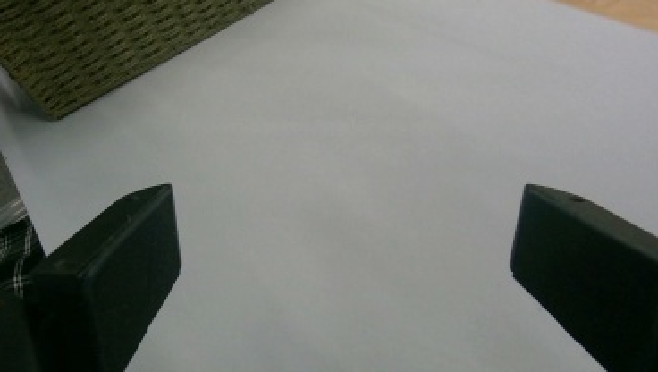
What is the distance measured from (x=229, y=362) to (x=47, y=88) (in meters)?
0.307

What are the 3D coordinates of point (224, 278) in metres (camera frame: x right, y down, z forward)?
(-0.070, 0.062, 0.258)

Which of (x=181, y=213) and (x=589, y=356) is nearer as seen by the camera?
(x=589, y=356)

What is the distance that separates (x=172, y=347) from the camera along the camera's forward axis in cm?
23.4

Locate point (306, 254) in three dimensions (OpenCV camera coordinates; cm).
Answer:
(-1.5, 4.7, 26.3)

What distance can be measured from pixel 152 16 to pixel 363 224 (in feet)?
0.975

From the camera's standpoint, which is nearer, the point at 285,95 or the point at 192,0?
the point at 285,95

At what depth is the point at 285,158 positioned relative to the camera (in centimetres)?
31.3

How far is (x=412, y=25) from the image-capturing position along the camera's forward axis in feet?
1.305

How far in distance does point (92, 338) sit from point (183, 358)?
195mm

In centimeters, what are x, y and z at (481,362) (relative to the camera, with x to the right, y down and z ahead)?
(8.3, 9.6, 21.6)

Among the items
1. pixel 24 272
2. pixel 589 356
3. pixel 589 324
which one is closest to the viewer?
pixel 589 324

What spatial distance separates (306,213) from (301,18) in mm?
250

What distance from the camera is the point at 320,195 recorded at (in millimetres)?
289

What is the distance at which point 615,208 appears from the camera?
261 mm

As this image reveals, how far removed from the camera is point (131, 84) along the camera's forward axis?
15.31 inches

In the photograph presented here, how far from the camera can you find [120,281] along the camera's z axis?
6.7 centimetres

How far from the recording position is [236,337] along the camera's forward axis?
23.5 cm

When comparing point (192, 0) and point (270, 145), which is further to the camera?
point (192, 0)

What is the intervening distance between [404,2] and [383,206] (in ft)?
0.861

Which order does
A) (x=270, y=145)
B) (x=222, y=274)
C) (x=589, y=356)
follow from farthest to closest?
(x=270, y=145)
(x=222, y=274)
(x=589, y=356)

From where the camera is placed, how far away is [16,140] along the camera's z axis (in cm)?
35.6
